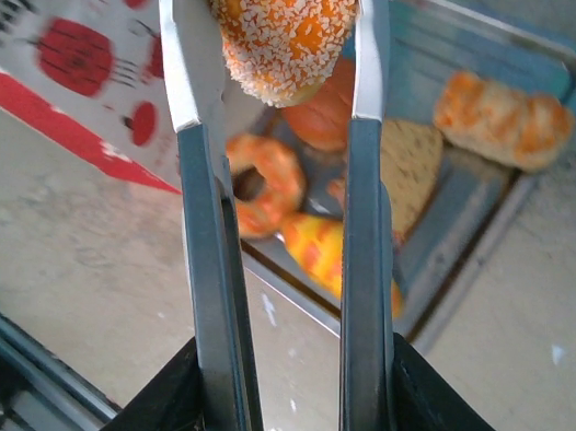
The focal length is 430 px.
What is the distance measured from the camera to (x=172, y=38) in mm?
101

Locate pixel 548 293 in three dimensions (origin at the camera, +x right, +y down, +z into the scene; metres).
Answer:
(0.216, 0.065, 0.353)

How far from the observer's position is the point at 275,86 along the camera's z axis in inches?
5.85

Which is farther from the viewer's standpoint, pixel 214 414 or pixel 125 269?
pixel 125 269

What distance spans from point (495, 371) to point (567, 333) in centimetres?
6.5

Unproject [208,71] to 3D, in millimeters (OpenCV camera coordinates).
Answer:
(-20, -37, 110)

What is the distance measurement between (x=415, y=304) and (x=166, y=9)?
331 millimetres

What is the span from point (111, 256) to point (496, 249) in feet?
1.251

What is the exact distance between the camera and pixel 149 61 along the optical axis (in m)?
0.339

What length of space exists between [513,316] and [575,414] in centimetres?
8.1

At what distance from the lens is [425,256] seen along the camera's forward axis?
38.3 cm

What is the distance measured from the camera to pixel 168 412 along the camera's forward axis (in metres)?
0.063

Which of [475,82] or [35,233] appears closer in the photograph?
[475,82]

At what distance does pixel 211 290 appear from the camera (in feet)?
0.272

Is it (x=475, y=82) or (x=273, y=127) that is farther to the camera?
(x=273, y=127)

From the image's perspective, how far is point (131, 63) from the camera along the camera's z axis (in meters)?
0.324

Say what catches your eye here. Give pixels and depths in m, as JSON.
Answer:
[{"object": "striped roll", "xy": [504, 118], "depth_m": 0.349}]

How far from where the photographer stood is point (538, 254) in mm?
363
